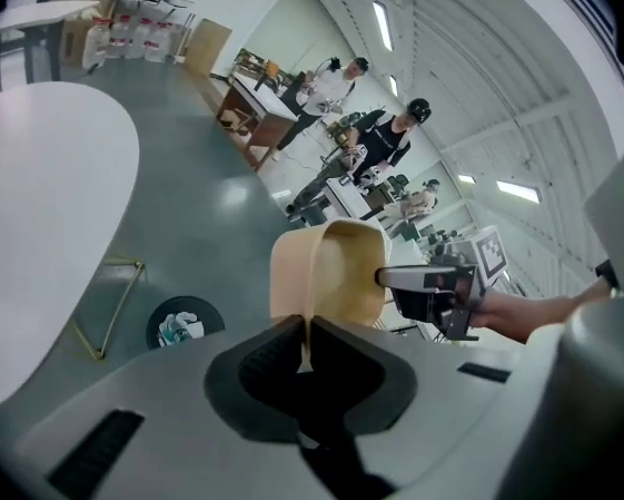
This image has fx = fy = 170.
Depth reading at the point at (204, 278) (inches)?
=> Roughly 27.5 in
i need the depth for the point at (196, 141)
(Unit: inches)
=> Roughly 36.7 in
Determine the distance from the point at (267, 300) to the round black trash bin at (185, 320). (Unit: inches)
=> Roughly 16.8 in
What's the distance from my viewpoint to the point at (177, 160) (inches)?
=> Roughly 30.8 in
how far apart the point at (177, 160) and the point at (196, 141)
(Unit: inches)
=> Roughly 11.1 in
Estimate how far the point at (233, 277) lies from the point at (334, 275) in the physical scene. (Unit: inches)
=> Roughly 29.8 in
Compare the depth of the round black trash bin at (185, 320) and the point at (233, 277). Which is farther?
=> The point at (233, 277)
